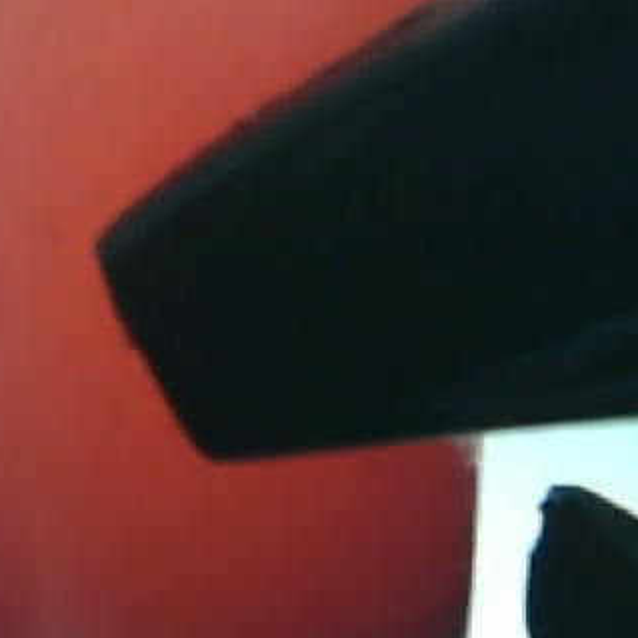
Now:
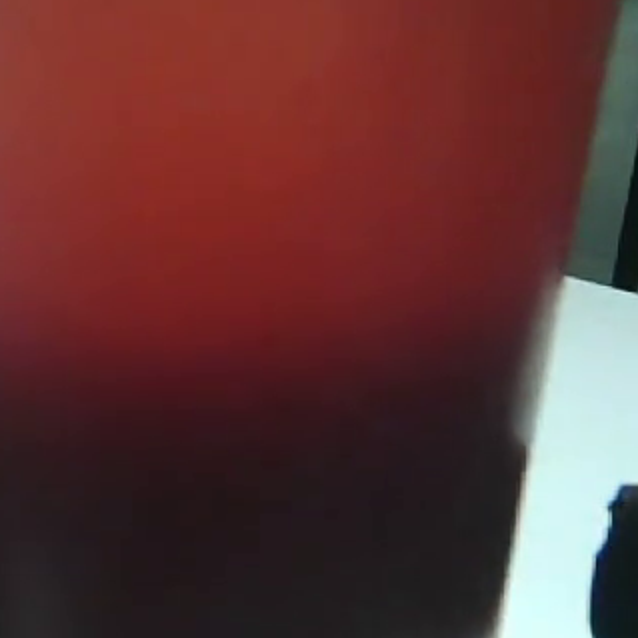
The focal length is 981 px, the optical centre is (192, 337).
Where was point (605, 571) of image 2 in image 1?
on the gripper
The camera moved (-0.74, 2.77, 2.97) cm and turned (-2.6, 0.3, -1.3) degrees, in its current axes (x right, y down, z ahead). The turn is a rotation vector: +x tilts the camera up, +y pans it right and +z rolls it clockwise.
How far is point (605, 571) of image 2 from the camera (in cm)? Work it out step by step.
In image 1: it moves with the camera, so can't triangulate
Estimated depth: about 12.1 cm
